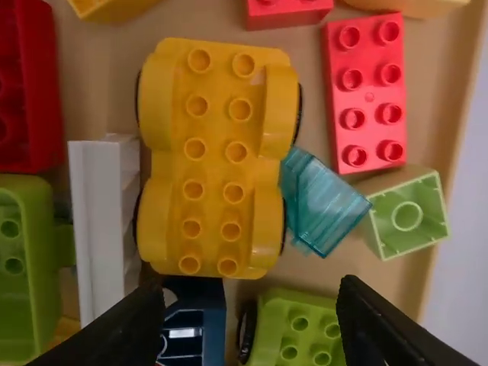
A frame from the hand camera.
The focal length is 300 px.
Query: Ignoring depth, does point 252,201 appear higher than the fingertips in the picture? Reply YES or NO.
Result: YES
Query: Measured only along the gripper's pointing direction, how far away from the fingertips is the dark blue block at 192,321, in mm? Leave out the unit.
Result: 16
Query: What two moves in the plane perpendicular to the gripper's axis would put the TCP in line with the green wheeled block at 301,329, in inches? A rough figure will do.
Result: right by 1 and down by 2
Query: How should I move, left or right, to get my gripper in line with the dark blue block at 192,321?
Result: left
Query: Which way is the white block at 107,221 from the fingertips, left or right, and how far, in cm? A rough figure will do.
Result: left by 5
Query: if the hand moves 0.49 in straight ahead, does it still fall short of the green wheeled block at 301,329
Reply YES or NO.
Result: YES
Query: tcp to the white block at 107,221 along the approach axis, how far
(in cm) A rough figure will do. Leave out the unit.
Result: 2
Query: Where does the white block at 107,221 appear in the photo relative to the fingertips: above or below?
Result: above
